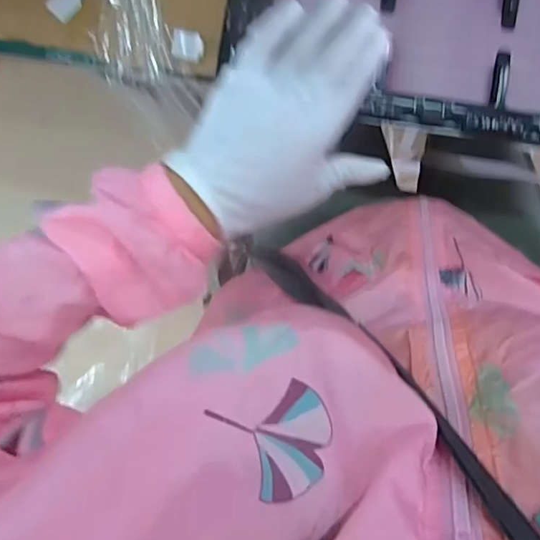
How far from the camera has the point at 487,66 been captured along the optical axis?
31.4cm

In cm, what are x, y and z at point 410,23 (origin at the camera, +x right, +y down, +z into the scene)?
(9.3, -16.5, 31.7)

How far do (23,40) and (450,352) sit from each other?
0.363 m

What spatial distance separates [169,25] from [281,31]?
9.7 cm

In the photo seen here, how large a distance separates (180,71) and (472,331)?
257 mm

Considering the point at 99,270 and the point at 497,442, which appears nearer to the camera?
the point at 497,442

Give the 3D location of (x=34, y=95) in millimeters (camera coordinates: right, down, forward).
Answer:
(-552, -433, 1301)

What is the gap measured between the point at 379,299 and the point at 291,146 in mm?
138

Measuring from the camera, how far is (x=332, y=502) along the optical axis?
20.2cm

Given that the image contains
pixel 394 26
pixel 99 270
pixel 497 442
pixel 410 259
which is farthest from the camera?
pixel 410 259

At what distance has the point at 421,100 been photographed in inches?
12.55

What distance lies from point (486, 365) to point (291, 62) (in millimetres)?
200

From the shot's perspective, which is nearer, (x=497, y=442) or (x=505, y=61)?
(x=497, y=442)

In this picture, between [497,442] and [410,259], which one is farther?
[410,259]

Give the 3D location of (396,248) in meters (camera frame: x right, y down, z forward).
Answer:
(0.106, -0.021, 0.425)

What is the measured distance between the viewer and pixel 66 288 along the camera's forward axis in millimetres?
287

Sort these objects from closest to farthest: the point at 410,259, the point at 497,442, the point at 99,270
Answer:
the point at 497,442
the point at 99,270
the point at 410,259

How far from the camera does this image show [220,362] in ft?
0.764

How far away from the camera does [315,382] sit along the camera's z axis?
0.772 ft

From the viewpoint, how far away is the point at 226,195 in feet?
0.975

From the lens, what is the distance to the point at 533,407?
230mm

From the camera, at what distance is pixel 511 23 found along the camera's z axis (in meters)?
0.306

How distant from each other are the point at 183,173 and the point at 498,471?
208 millimetres
